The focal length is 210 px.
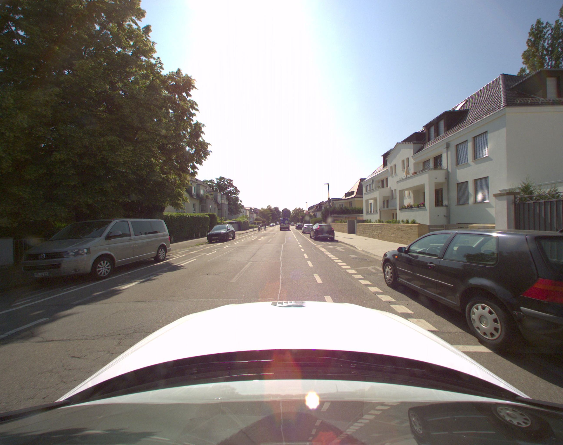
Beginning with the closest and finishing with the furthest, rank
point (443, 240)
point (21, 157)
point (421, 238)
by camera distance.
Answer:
point (443, 240) < point (421, 238) < point (21, 157)

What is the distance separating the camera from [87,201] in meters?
8.95

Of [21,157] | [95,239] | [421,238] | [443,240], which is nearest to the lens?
[443,240]

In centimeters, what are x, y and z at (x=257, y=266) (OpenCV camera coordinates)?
(-98, 160, 748)

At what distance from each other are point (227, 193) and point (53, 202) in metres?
48.4

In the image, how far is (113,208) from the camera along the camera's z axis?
11.8 m

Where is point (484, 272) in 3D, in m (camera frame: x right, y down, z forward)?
(2.56, 0.64, 2.70)

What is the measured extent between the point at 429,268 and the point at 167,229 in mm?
10620

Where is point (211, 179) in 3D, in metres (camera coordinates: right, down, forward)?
(-21.72, -12.03, 61.96)

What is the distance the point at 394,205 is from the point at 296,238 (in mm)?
13657

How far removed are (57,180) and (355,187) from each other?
52.7m

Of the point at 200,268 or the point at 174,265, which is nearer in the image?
the point at 200,268

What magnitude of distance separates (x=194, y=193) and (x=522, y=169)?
38.2 m

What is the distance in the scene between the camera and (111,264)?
6.83 meters

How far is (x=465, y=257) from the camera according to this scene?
305 centimetres

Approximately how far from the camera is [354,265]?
7563 mm

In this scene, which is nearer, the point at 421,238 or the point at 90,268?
the point at 421,238

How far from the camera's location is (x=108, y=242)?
6.74m

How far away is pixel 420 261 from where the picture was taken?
389 cm

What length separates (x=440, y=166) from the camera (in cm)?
1745

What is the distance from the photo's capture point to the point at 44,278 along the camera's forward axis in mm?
5873

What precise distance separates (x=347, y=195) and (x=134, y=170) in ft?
167

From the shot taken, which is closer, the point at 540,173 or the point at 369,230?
the point at 540,173
